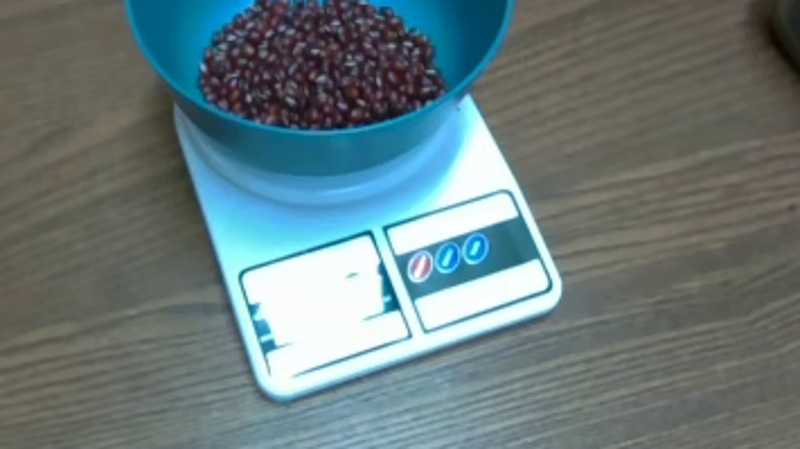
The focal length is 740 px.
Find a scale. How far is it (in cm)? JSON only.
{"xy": [388, 258], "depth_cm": 35.0}
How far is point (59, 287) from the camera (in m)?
0.365
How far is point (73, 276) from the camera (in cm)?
36.8
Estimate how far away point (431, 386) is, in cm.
34.4
